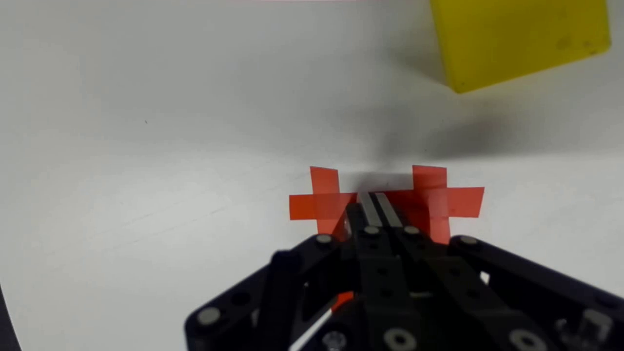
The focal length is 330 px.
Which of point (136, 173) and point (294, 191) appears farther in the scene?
point (136, 173)

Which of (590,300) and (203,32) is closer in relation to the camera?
(590,300)

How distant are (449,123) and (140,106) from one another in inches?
8.46

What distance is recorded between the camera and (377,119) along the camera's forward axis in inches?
7.68

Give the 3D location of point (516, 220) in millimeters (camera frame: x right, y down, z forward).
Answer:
(116, 25, 186)

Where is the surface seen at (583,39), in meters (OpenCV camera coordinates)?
(0.095, -0.047, 0.115)

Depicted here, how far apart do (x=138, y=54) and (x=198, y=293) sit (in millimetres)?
197

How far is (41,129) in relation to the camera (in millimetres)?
294

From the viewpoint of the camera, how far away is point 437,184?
19.4 cm

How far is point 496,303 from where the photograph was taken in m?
0.08

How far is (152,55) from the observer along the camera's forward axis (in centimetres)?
23.3

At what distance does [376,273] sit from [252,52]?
164 millimetres

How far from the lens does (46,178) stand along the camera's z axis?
1.018 feet

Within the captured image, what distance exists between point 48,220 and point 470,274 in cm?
38.0

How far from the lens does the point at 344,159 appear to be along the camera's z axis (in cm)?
20.9

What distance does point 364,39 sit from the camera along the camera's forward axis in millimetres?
185

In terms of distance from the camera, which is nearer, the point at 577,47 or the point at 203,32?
the point at 577,47

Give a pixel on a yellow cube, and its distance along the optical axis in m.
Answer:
[521, 39], 0.121 m
